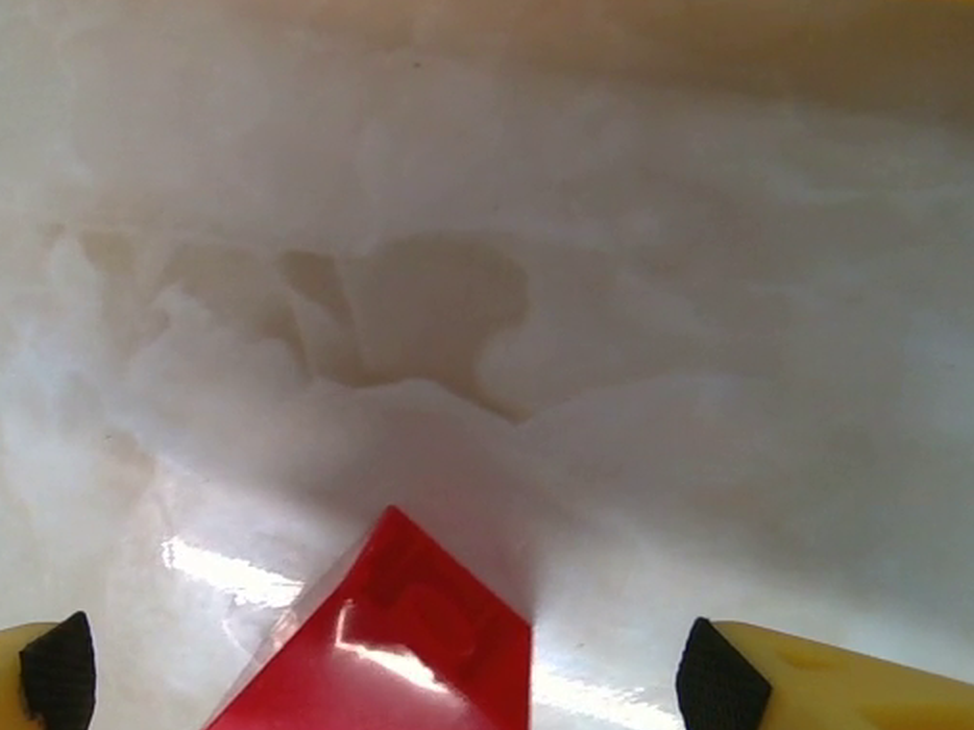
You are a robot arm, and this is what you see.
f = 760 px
Up or down in my own frame, to aim at the red brick near x=369, y=694?

down

